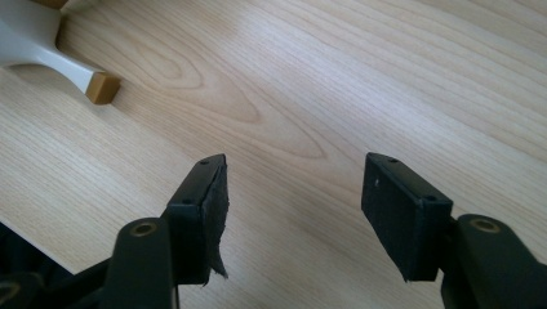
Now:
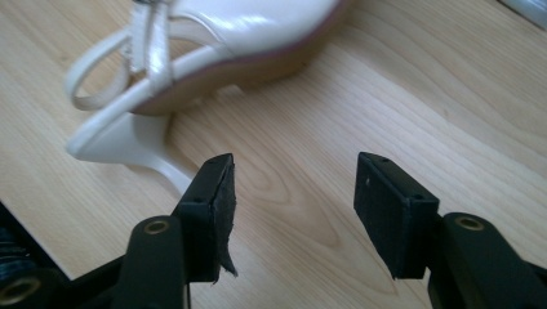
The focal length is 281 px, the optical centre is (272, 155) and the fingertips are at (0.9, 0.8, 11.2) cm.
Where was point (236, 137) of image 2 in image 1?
[140, 31]
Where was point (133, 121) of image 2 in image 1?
out of view
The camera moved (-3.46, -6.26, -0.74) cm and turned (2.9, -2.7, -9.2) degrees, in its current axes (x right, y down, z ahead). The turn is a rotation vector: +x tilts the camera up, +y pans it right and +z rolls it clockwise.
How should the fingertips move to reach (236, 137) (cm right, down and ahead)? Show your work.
Match in image 1: (140, 31)
Lens distortion: small
Corrected for the turn = (140, 31) rotated by (-2.9, 2.7, 9.2) degrees = (178, 32)
Disparity in y = 32 - 137 = -105 px
Pixels from centre = 32 - 155 = -123 px
Depth = (focal length * move down - pixels from centre * move ahead) / disparity = (281 * (-6.26) - (-123) * (-0.74)) / (-105) = (-1759.06 - 91.02) / (-105) = -1850.08 / (-105) = 17.6 cm
Right of the camera = (x - centre x) * depth / focal length = (236 - 272) * 17.6 / 281 = -2.3 cm
Down from the camera = (y - centre y) * depth / focal length = (137 - 155) * 17.6 / 281 = -1.1 cm
Offset = (right, down, depth) - fingertips = (-2.3, -1.1, 17.6) - (0.9, 0.8, 11.2) = (-3.2, -1.9, 6.4) cm
Is that point where the fingertips would close? no
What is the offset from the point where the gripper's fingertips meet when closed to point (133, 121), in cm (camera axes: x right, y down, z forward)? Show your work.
Match in image 1: out of view, so can't triangulate
Estimated depth ~ 13.2 cm
Right of the camera = (x - centre x) * depth / focal length = (133 - 272) * 13.2 / 281 = -6.5 cm
Down from the camera = (y - centre y) * depth / focal length = (121 - 155) * 13.2 / 281 = -1.6 cm
Offset = (right, down, depth) - fingertips = (-6.5, -1.6, 13.2) - (0.9, 0.8, 11.2) = (-7.4, -2.4, 2.0) cm
Is that point where the fingertips would close? no
